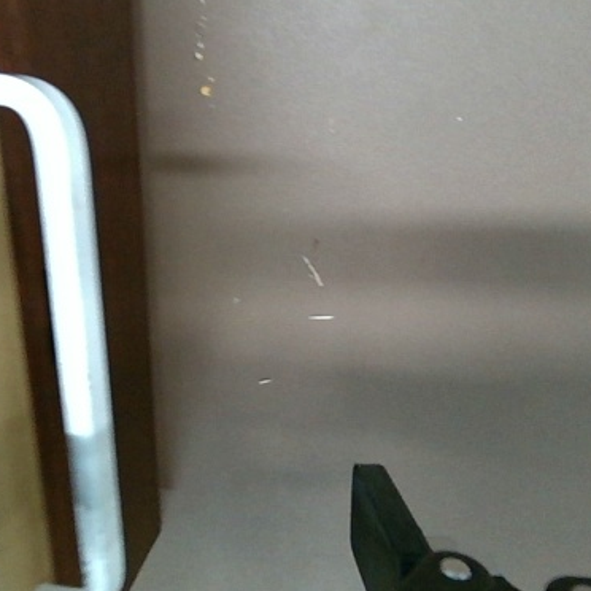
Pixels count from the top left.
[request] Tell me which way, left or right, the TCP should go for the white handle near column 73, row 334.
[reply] Left
